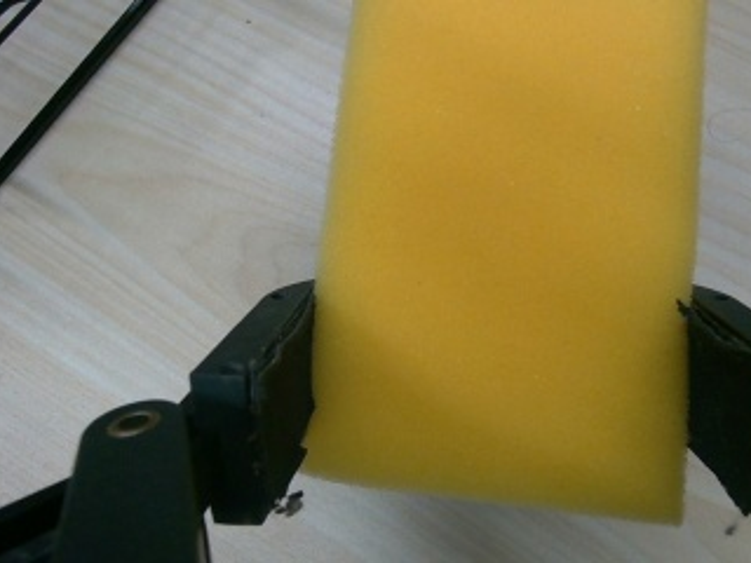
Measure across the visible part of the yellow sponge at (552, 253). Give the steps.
Actual size ≈ 6.6 cm
Endpoints: (324, 243), (690, 260)
Size in the image = sqrt((690 - 324)^2 + (260 - 243)^2) = 366 px
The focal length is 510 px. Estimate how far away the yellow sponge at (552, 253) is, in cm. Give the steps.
Depth = focal length * actual size / size in the image = 510 * 6.6 / 366 = 9.2 cm
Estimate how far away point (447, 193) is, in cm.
9.1
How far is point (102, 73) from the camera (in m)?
0.196
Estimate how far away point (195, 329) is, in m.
0.172
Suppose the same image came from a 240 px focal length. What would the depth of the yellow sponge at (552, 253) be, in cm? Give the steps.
Depth = focal length * actual size / size in the image = 240 * 6.6 / 366 = 4.3 cm
